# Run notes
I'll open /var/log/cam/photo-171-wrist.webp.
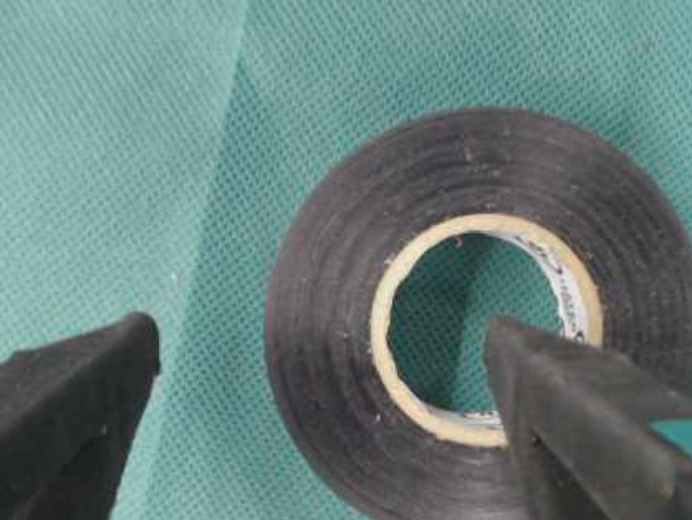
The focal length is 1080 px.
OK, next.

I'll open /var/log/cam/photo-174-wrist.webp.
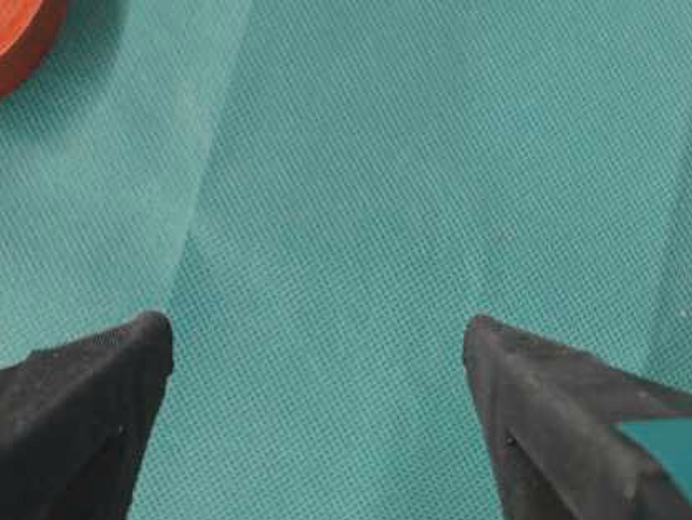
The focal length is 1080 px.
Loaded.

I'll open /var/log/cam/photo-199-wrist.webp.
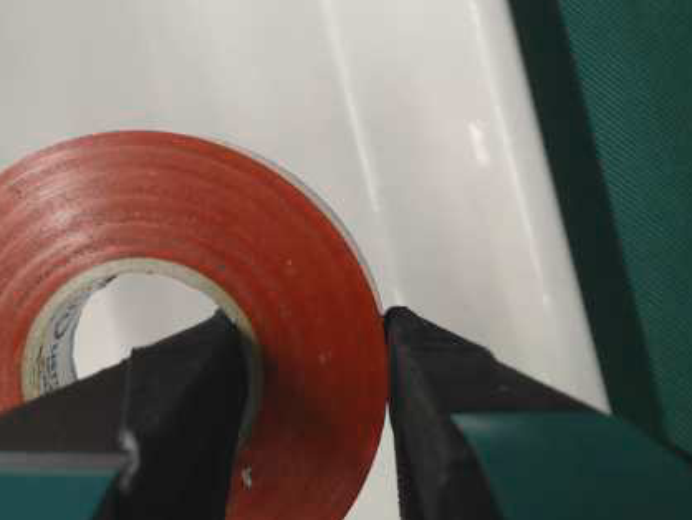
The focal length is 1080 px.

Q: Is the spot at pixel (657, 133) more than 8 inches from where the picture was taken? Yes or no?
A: yes
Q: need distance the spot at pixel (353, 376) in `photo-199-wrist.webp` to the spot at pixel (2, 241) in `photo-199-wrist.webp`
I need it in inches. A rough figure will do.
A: 2
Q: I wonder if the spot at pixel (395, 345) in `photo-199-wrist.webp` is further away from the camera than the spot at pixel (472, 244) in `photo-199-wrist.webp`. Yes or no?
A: no
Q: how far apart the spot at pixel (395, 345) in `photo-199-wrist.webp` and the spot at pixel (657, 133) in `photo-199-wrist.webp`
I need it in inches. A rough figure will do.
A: 7
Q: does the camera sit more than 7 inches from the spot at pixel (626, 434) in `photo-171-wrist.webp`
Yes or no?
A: no
